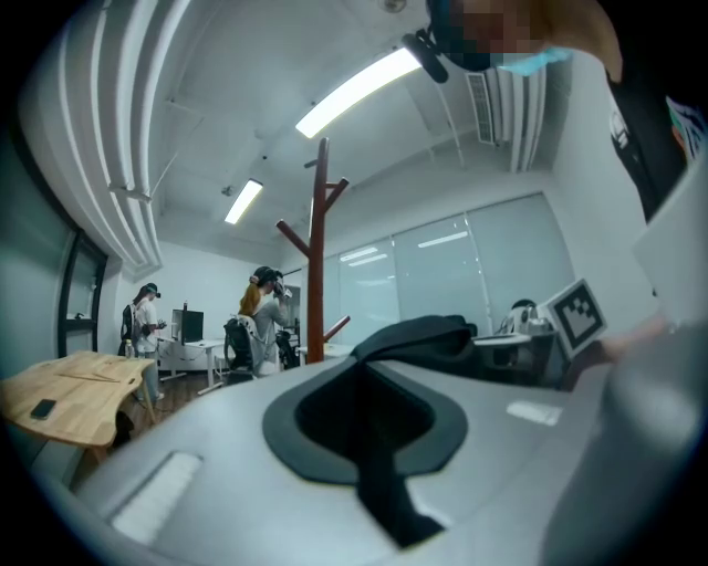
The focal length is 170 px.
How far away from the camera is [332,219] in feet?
11.774

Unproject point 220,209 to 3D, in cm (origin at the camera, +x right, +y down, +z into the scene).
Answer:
(-301.4, -153.8, 297.6)

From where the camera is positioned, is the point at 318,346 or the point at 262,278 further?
the point at 262,278

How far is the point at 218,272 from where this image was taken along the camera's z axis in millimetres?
3196

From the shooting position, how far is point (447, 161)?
86.73 inches

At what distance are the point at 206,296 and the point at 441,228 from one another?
465.7cm

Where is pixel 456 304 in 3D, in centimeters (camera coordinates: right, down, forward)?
(129.2, 34.1, 193.7)

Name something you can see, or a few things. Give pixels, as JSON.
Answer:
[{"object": "cloth", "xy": [416, 338]}]

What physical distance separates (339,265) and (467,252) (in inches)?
86.86

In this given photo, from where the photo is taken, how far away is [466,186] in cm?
201.6

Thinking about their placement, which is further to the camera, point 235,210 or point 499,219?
point 235,210

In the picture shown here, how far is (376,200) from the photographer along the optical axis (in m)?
2.959

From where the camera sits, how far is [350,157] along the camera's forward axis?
7.552 ft

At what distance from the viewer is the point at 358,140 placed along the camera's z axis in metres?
2.014

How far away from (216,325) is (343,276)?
2.999 metres

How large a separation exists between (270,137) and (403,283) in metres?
2.754

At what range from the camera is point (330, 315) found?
123.64 inches

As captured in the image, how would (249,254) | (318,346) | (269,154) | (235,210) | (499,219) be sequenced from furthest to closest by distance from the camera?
(249,254) → (235,210) → (269,154) → (499,219) → (318,346)
